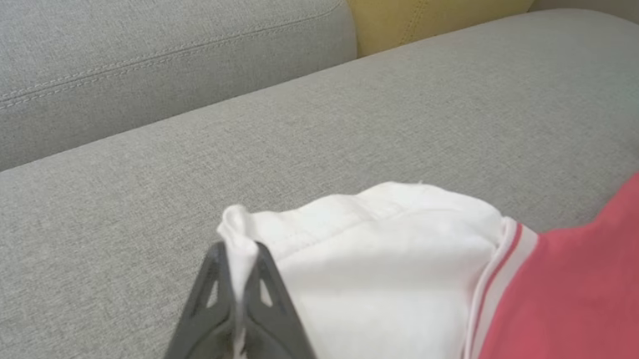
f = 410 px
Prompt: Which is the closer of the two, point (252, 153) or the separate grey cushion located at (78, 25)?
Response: point (252, 153)

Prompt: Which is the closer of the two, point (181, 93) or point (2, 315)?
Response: point (2, 315)

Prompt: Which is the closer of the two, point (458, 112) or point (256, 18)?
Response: point (458, 112)

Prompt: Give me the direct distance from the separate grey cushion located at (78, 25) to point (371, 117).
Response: About 268 mm apart.

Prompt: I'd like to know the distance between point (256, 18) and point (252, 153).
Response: About 243 mm.

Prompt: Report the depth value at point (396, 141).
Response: Estimated at 282 mm.

